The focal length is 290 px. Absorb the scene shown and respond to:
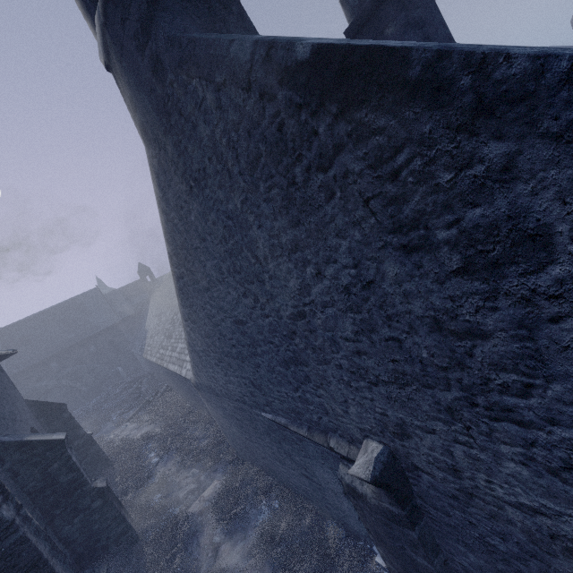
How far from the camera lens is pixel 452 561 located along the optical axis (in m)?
3.45

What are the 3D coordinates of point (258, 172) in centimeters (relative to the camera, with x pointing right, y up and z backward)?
(-27, 110, -276)

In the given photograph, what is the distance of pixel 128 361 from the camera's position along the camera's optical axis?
135 ft

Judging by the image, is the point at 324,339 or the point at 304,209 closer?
the point at 304,209

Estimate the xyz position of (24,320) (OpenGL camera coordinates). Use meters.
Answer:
(-35.53, -4.56, -38.88)

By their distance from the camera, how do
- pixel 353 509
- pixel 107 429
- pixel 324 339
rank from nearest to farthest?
pixel 324 339, pixel 353 509, pixel 107 429

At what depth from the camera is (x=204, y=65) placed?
2662 millimetres

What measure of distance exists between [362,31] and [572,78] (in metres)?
7.64

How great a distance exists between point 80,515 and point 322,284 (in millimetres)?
10337

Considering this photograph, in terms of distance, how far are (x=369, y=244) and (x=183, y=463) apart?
12.9 meters

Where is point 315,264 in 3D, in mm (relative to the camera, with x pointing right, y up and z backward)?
(279, 210, -2748)

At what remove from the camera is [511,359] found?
1711 mm

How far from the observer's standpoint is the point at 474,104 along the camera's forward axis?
1.31m

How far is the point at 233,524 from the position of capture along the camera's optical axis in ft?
24.9

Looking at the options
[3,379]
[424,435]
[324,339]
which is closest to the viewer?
[424,435]

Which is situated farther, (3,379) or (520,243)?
(3,379)

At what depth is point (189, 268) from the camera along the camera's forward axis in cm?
551

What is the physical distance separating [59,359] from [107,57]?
44.2 metres

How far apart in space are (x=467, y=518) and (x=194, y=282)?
5.14m

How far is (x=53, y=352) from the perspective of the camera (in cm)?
3656

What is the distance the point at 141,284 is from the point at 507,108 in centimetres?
5126

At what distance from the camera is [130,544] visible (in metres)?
8.55
